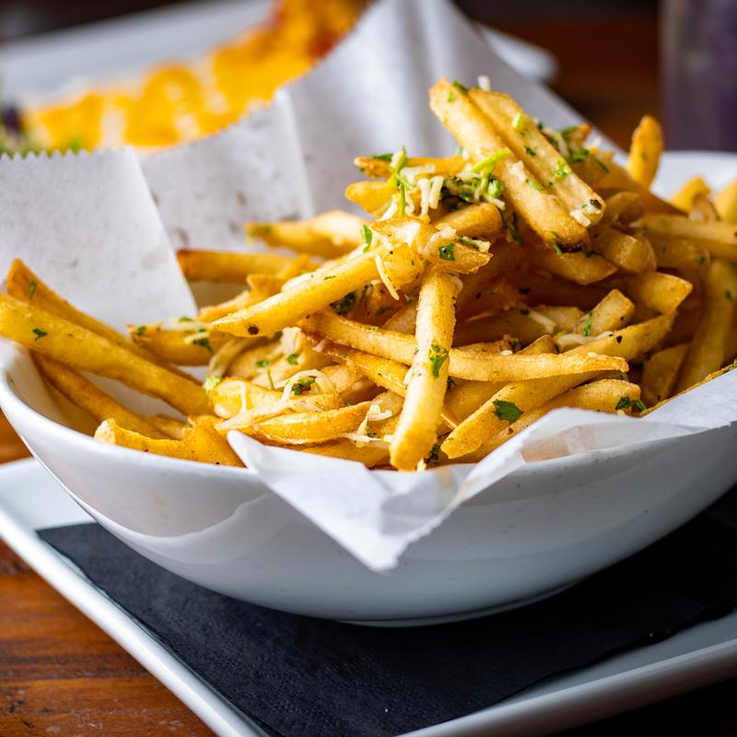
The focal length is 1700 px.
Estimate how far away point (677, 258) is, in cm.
55.2
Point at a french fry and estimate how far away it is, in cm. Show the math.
Position in the image: (459, 356)
Edge pixels: (304, 326), (622, 370)
Span in pixels = sqrt((622 - 304)**2 + (370 - 326)**2) = 321 px
True span ~ 9.0 cm
Depth = focal length * true span / span in pixels = 1700 * 9.0 / 321 = 47.7 cm
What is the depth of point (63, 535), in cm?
58.5
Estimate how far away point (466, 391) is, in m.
0.49
